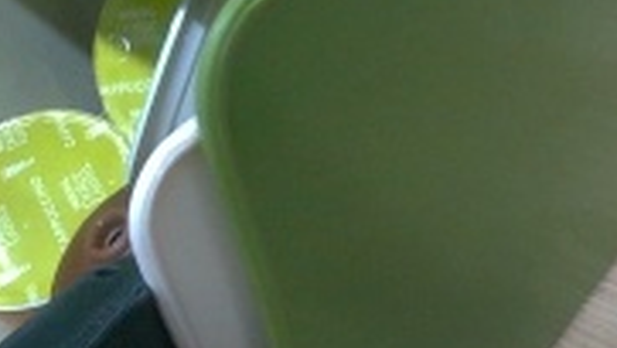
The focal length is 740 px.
Of point (325, 1) and point (380, 274), the one with the larger depth is point (380, 274).
The lid at (444, 104) appears at a camera distance of 0.109m.
Measured from the camera, point (533, 284) is 0.156m away.
